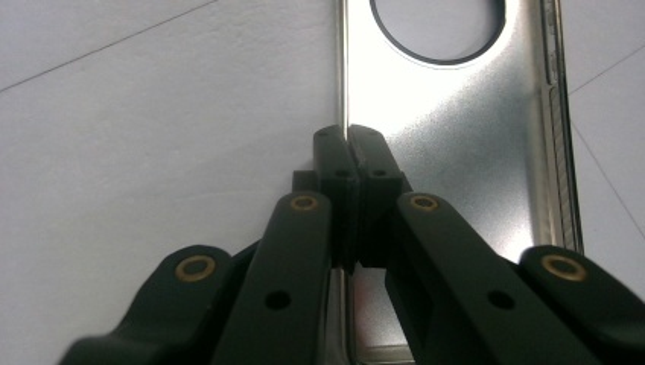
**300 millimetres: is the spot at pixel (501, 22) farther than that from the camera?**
No.

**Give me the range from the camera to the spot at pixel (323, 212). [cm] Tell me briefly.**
From the viewpoint of this photo, the spot at pixel (323, 212) is 7 centimetres away.

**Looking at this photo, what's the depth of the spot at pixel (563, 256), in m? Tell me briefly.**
In this image, the depth of the spot at pixel (563, 256) is roughly 0.06 metres.

